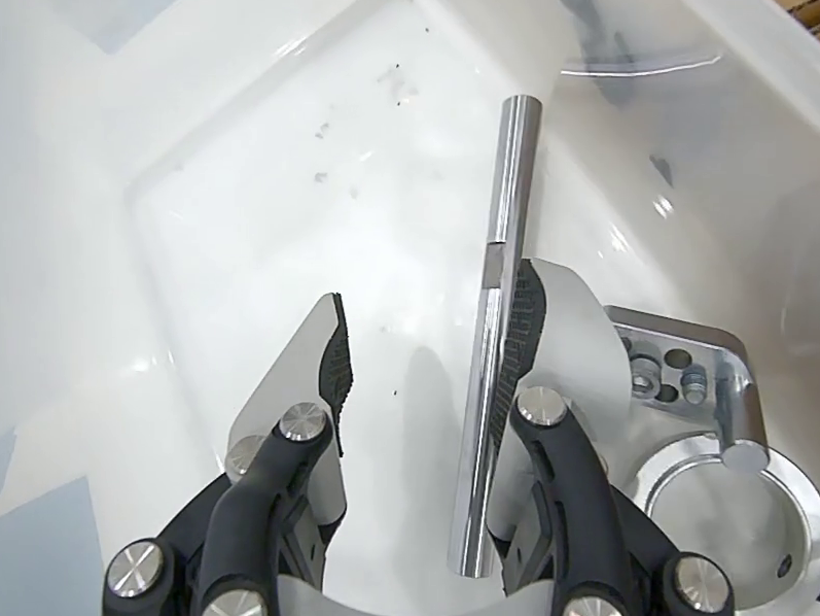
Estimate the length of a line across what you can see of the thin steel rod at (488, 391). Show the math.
Real size ≈ 15.3 cm
Opposite edges: (468, 577), (521, 94)
Size in the image = √((521 − 468)² + (577 − 94)²) = 486 px
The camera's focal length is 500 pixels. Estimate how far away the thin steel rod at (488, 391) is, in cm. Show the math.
Distance = focal length × real size ÷ size in the image = 500 × 15.3 ÷ 486 = 15.7 cm
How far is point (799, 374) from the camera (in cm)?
12.9
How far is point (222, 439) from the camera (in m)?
0.196
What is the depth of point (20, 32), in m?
0.184
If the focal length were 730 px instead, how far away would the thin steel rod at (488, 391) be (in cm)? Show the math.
Distance = focal length × real size ÷ size in the image = 730 × 15.3 ÷ 486 = 23.0 cm
